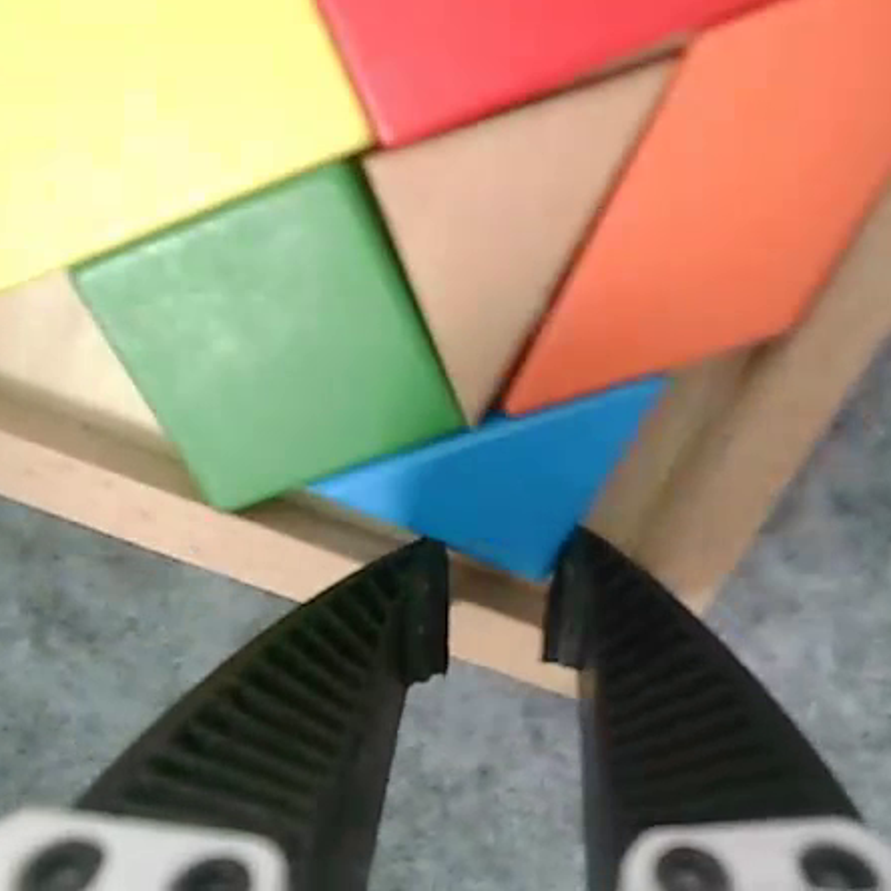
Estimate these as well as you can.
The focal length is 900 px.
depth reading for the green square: 4 inches
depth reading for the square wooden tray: 4 inches
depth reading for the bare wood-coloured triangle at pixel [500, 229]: 4 inches
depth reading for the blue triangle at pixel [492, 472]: 5 inches
